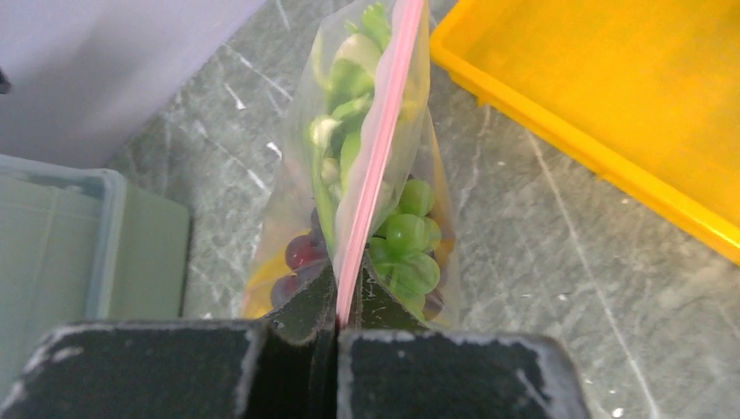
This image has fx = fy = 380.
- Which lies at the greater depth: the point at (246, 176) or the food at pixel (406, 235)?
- The point at (246, 176).
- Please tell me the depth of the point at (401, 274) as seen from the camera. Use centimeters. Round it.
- Roughly 17 centimeters.
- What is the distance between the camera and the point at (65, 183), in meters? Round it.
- Roughly 0.30 meters.
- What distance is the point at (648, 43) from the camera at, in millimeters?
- Roughly 337 millimeters.
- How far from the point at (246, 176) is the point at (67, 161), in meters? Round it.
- Roughly 0.25 meters.
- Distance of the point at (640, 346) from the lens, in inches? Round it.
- Roughly 12 inches.
